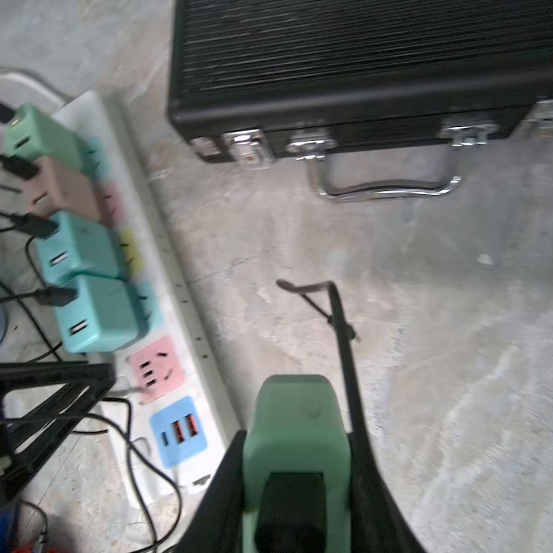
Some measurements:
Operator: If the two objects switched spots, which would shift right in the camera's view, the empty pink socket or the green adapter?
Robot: The empty pink socket.
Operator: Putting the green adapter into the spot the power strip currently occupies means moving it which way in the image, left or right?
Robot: Left.
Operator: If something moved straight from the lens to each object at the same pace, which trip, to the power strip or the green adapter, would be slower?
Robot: The power strip.
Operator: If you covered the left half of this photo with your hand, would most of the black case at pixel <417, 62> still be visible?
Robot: Yes.
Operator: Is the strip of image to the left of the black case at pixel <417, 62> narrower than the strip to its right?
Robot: No.
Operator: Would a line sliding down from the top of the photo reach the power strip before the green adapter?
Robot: Yes.
